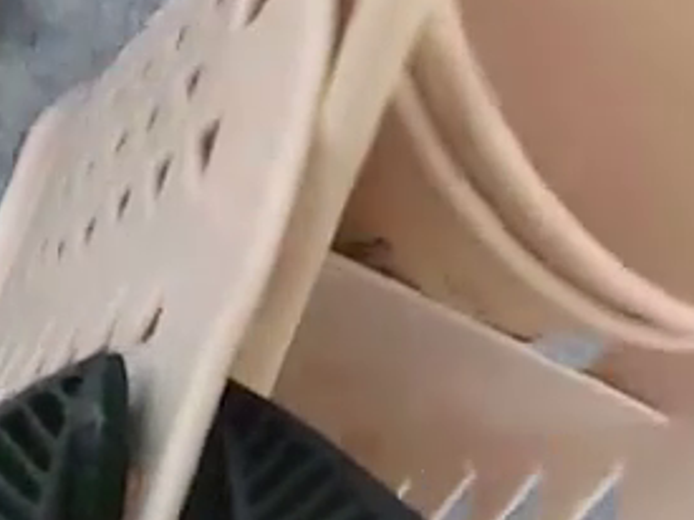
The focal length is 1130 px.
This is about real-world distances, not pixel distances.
Kindly provide the distance between the spot at pixel column 54, row 66 and the spot at pixel column 64, row 503. Roughly is fine. The distance is about 7 inches.
What depth would a depth sensor at the camera report for the spot at pixel column 79, row 107? Roughly is fine. Depth: 10 inches.
is the spot at pixel column 34, row 99 closer than 6 inches to the camera No.
depth of the spot at pixel column 54, row 66
Roughly is fine. The depth is 11 inches.
Guess how far the spot at pixel column 64, row 503 is from the lens. Roughly is fine. It's roughly 4 inches from the lens.
Which one's nearer, the spot at pixel column 49, row 162 or the spot at pixel column 172, row 503? The spot at pixel column 172, row 503 is nearer the lens.
i need the depth for the spot at pixel column 87, row 92
Roughly is fine. Somewhere near 10 inches.
